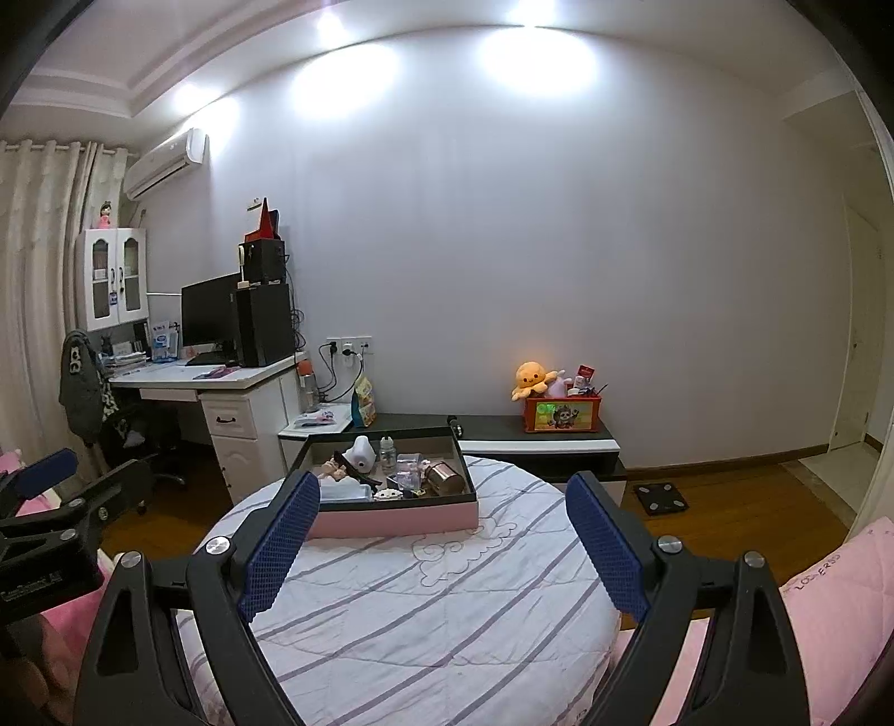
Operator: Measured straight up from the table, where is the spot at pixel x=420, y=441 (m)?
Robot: 0.027 m
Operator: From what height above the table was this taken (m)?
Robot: 0.319 m
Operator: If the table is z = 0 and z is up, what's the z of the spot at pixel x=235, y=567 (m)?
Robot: 0.261 m
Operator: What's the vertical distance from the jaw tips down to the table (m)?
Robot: 0.246 m
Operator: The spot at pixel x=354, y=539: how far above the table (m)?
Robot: 0.000 m
